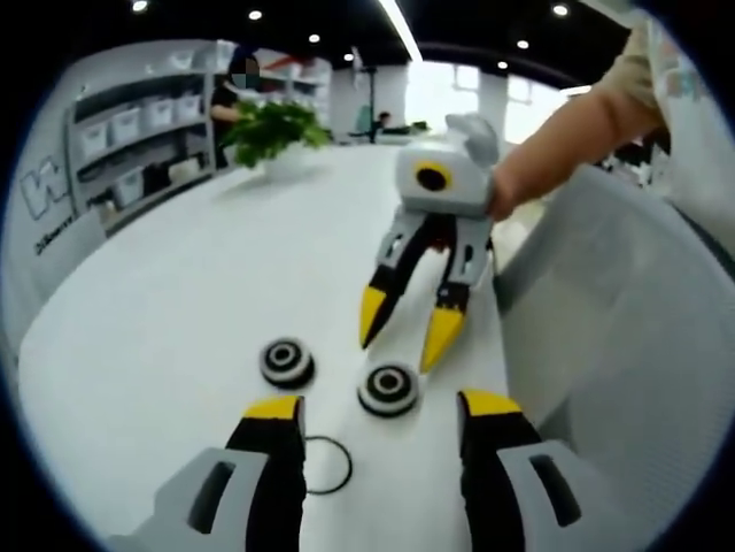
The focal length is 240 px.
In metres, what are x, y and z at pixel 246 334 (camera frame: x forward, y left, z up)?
(0.213, 0.129, -0.051)

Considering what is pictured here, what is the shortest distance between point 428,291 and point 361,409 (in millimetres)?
153

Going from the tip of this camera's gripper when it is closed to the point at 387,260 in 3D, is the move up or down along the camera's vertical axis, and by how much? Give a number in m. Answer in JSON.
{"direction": "up", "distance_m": 0.077}

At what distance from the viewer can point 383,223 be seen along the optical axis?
413 mm

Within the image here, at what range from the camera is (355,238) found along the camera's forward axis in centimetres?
36.7

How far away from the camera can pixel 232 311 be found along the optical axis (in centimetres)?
23.7

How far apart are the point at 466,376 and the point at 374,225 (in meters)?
0.29

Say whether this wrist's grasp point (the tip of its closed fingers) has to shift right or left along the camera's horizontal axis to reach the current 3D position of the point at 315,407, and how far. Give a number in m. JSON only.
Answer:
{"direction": "left", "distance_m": 0.049}

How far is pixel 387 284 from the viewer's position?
19.6 centimetres

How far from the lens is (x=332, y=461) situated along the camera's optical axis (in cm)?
12.7

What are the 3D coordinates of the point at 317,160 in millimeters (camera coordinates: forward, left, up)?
(1029, 280, 576)

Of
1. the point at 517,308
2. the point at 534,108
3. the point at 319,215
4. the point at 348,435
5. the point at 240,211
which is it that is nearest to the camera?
the point at 348,435

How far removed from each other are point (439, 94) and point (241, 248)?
500.0cm

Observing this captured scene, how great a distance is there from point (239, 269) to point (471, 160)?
307 millimetres

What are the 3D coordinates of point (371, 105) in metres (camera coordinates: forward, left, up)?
(1.611, 0.043, 1.442)

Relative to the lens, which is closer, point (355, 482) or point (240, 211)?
point (355, 482)

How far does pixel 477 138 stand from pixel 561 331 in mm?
201

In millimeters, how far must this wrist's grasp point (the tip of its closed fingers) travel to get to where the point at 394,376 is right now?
49

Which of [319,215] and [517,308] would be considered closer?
[517,308]

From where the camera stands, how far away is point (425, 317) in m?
0.24

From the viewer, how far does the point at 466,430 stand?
0.247 feet

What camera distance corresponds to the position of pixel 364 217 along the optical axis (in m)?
0.43

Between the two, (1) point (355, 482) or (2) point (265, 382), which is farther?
(2) point (265, 382)

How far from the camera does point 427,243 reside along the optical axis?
224 millimetres

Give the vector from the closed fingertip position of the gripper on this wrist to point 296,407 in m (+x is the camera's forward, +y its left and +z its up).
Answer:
(-0.023, 0.038, 0.004)

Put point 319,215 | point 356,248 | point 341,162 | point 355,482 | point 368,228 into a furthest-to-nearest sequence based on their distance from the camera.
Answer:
1. point 341,162
2. point 319,215
3. point 368,228
4. point 356,248
5. point 355,482

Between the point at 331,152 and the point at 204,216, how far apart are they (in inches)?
38.45
